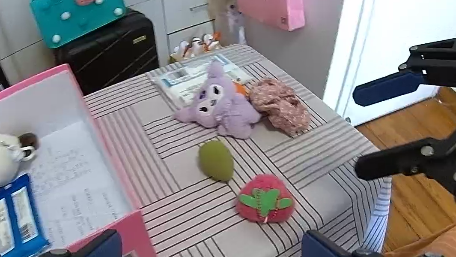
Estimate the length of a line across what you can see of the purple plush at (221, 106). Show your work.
Physical size ≈ 9.5 cm
Edges: (198, 90), (252, 128)
Size in pixels = √((252 - 198)² + (128 - 90)²) = 66 px
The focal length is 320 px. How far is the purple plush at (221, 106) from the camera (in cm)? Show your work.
Depth = focal length · physical size / size in pixels = 320 · 9.5 / 66 = 46.1 cm
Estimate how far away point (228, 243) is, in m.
0.349
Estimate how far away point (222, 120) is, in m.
0.442
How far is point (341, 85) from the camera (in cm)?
110.7
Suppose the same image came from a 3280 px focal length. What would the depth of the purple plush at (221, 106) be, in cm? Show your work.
Depth = focal length · physical size / size in pixels = 3280 · 9.5 / 66 = 472.1 cm
